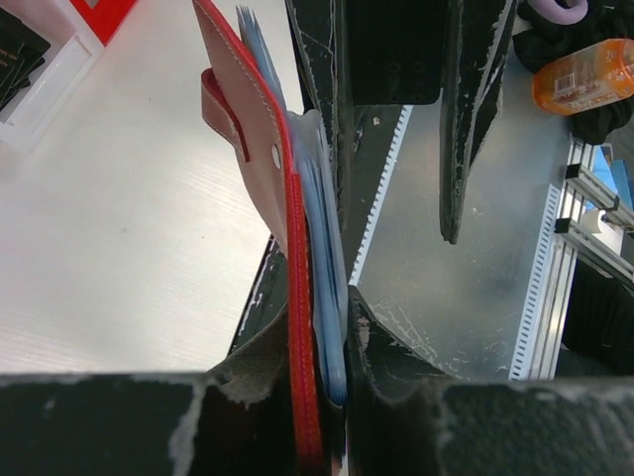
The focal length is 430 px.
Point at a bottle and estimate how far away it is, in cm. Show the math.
Location: (597, 76)
Edge pixels: (597, 44), (618, 101)
Apparent size = √((618 - 597)² + (101 - 44)²) = 61 px
True size ≈ 9.6 cm
Distance = focal length × true size / apparent size = 430 × 9.6 / 61 = 67.7 cm
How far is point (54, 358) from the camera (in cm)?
37.8
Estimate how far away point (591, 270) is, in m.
1.020
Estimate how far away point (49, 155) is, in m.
0.382
